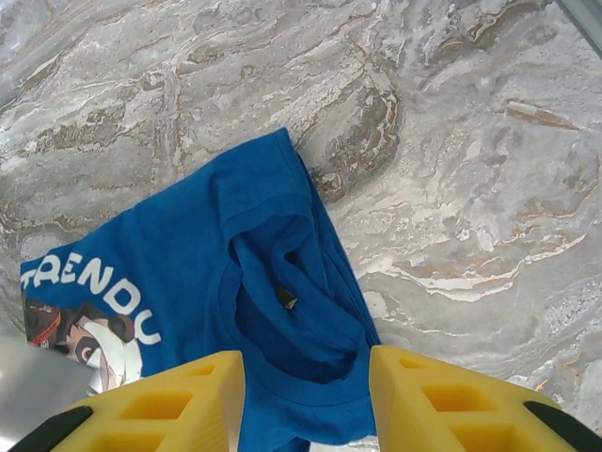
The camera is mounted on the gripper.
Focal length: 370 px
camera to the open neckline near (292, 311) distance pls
The depth is 267 millimetres.
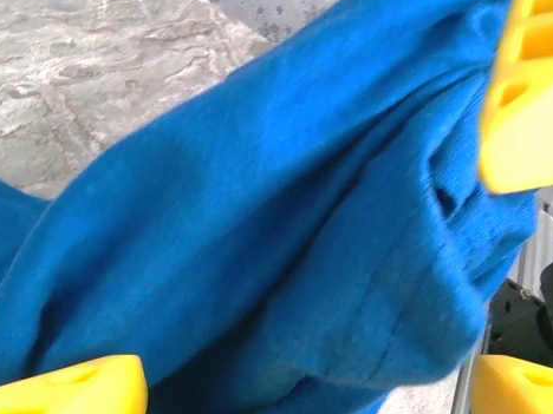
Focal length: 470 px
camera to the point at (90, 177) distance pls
The depth is 93 millimetres.
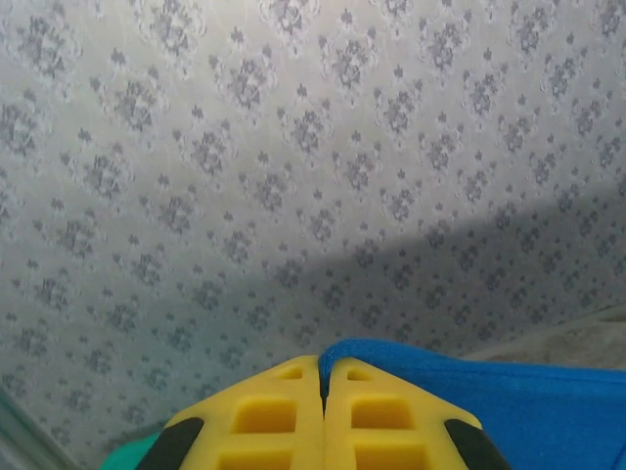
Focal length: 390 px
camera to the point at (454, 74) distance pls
The depth is 460 millimetres.
